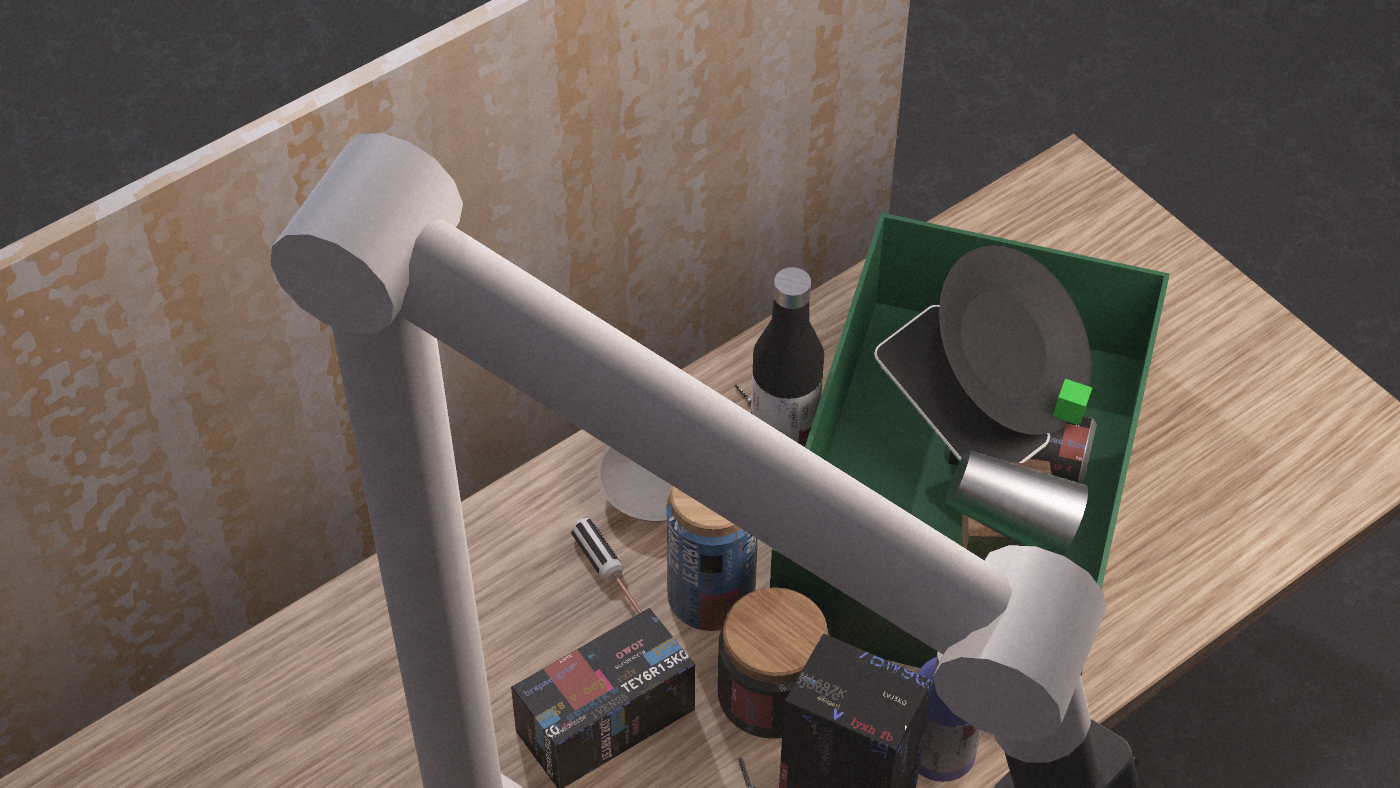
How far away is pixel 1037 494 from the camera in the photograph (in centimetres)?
194.7

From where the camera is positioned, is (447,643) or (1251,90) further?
(1251,90)

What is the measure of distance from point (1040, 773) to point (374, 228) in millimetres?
467

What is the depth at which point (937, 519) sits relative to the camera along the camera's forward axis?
2068mm

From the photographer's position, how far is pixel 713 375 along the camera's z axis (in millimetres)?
2170

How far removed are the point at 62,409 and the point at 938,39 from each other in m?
1.75

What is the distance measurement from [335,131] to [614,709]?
0.57 metres

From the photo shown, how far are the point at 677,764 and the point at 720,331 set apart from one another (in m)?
0.86

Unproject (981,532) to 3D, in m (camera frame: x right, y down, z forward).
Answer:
(0.236, 0.116, 2.000)

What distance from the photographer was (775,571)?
1928 mm

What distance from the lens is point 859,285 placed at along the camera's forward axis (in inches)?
81.86

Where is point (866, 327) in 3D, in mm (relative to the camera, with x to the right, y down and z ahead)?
(153, -61, 2187)

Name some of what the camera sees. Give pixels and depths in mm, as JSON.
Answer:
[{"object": "screwdriver", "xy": [600, 554], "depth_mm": 2021}, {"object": "plate", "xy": [1012, 337], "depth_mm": 2056}]

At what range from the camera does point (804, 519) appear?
48.15 inches

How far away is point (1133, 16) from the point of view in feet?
11.50

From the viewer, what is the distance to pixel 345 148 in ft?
4.04

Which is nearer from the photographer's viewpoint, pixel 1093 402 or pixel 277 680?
pixel 277 680

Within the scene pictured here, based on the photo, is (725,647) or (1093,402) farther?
(1093,402)
